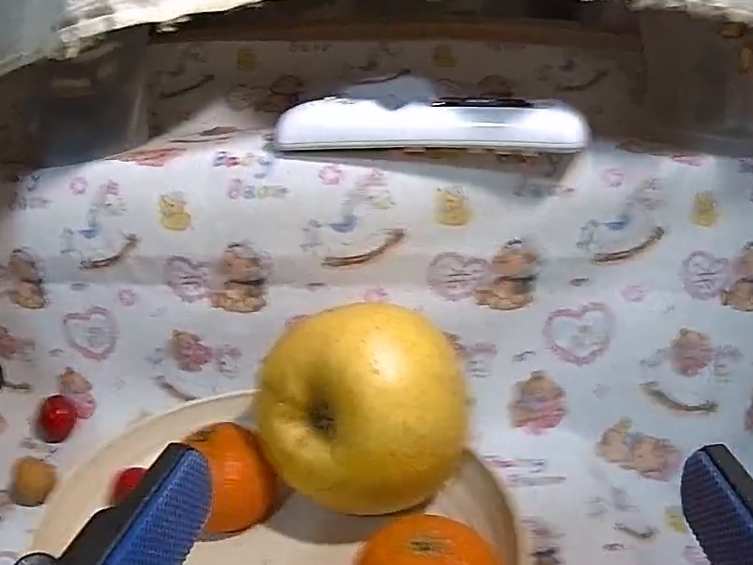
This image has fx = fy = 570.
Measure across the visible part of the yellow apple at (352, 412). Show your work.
Physical size ≈ 8.1 cm
Opposite edges: (259, 436), (465, 385)
Size in pixels = √((465 − 259)² + (436 − 385)²) = 212 px
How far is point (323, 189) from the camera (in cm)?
25.2
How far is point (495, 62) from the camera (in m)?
0.359
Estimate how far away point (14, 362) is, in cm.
27.0
